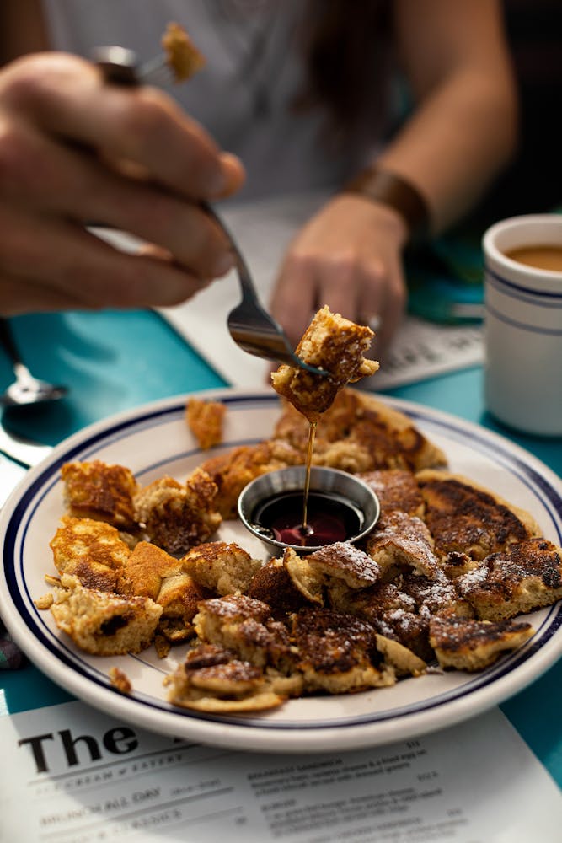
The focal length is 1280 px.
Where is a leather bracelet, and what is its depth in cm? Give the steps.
Pixel: (394, 197)
Edges: (359, 173), (429, 223)
Span in pixels = sqrt((429 - 359)^2 + (223 - 173)^2) = 86 px
True span: about 5.9 cm
Distance from the camera = focal length * true span / span in pixels = 1280 * 5.9 / 86 = 87.8 cm
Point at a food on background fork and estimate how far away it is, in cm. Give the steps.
Pixel: (181, 53)
Edges: (169, 24), (190, 76)
Span in pixels = sqrt((190 - 169)^2 + (76 - 24)^2) = 56 px
True span: about 2.8 cm
Distance from the camera = focal length * true span / span in pixels = 1280 * 2.8 / 56 = 64.0 cm
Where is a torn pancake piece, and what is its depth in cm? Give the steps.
Pixel: (220, 683)
Edges: (167, 676), (286, 697)
Span in pixels = sqrt((286 - 167)^2 + (697 - 676)^2) = 121 px
True span: about 5.0 cm
Distance from the camera = focal length * true span / span in pixels = 1280 * 5.0 / 121 = 52.9 cm
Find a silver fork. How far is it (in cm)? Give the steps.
Pixel: (249, 307)
Edges: (118, 46), (320, 375)
Span in pixels = sqrt((320 - 118)^2 + (375 - 46)^2) = 386 px
True span: about 18.4 cm
Distance from the camera = focal length * true span / span in pixels = 1280 * 18.4 / 386 = 61.0 cm
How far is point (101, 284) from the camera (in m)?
0.67
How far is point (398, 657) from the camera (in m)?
0.55
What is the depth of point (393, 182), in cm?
87.2
